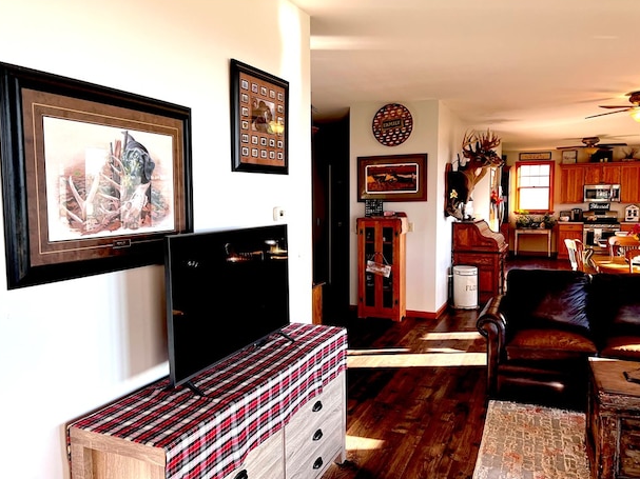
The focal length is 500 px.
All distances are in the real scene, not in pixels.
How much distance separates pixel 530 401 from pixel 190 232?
2.73 m

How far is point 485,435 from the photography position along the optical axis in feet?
10.2

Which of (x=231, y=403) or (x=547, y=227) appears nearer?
(x=231, y=403)

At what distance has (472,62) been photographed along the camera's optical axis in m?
4.19

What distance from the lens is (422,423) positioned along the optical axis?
130 inches

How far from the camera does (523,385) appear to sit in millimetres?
3503

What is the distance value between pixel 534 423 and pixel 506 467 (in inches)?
24.8

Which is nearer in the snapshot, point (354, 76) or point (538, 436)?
point (538, 436)

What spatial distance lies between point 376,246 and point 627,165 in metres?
7.71

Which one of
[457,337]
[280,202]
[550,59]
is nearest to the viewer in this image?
[280,202]

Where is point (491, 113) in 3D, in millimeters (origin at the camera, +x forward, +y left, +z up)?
(6765, -2317, 1705)

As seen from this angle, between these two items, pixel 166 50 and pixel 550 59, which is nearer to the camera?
pixel 166 50

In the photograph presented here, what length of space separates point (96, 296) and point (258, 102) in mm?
1349

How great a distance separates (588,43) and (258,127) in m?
2.65

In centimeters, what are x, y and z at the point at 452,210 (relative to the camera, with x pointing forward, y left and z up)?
(638, -169, 38)

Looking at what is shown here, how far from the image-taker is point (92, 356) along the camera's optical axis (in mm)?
1718

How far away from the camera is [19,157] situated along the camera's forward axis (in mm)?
1447

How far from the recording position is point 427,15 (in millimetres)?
3080

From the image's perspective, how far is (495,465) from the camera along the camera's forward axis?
2.76m

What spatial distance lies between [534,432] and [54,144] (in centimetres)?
307

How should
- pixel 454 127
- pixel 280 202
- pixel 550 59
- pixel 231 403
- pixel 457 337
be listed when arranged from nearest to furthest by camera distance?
pixel 231 403 → pixel 280 202 → pixel 550 59 → pixel 457 337 → pixel 454 127

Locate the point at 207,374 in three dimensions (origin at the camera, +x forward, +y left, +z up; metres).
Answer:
(2.04, 0.46, -0.55)

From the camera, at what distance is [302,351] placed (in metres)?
2.36
